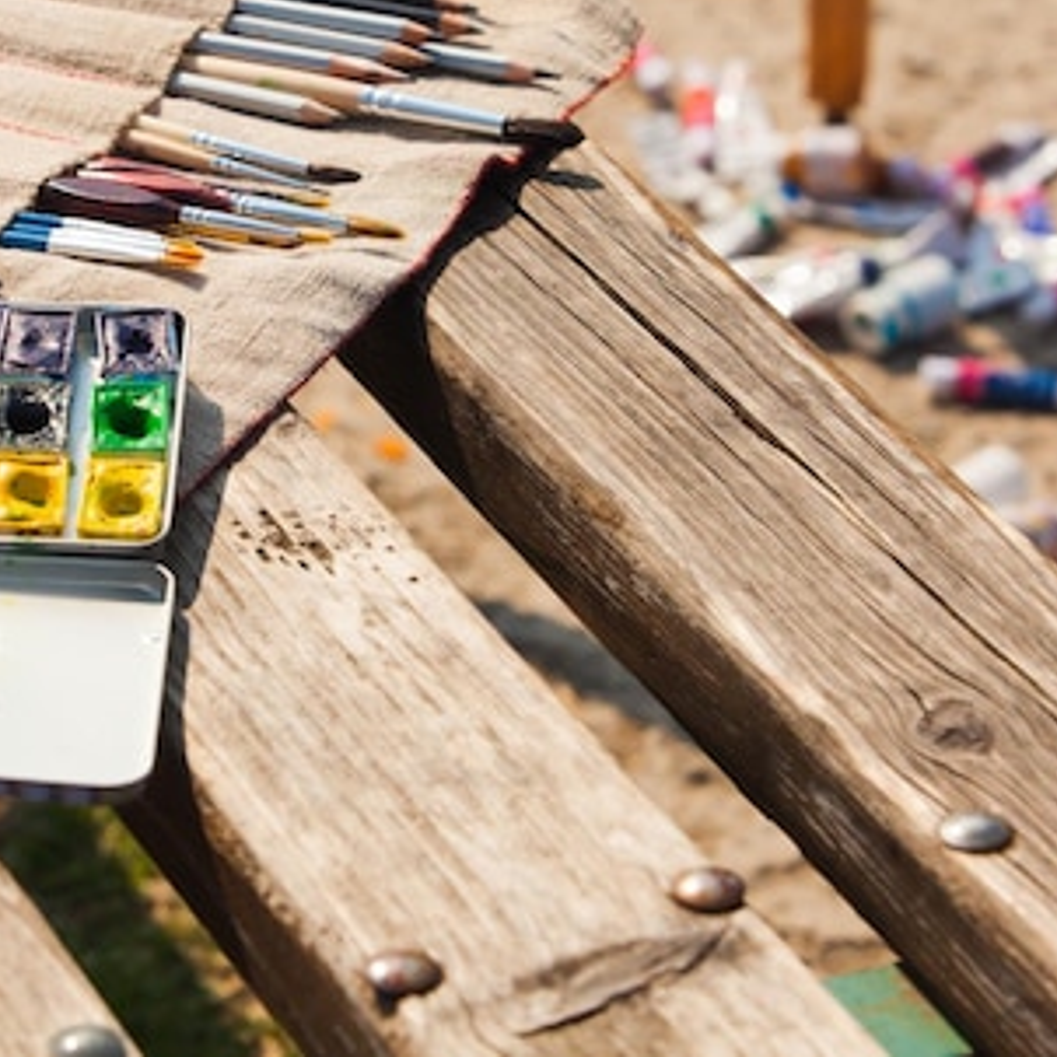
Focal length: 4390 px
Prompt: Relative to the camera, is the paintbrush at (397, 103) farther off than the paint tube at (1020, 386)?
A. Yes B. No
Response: B

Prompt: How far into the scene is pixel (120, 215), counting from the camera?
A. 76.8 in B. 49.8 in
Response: B

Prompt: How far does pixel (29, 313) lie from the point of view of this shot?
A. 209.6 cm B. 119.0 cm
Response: B

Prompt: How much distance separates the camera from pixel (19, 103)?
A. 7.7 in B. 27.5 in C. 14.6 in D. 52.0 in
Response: D

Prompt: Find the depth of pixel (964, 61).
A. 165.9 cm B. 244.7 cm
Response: B

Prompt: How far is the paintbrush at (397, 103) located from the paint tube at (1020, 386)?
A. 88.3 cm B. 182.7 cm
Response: A

